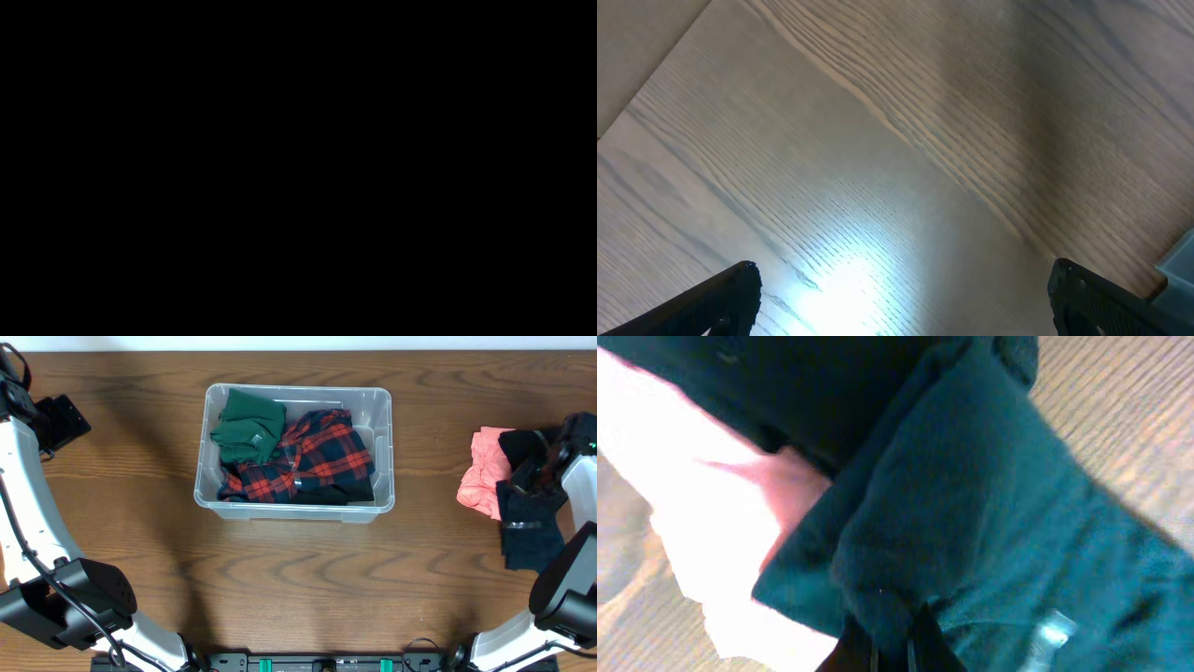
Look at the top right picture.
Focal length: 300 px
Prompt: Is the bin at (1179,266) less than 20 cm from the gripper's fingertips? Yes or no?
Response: No

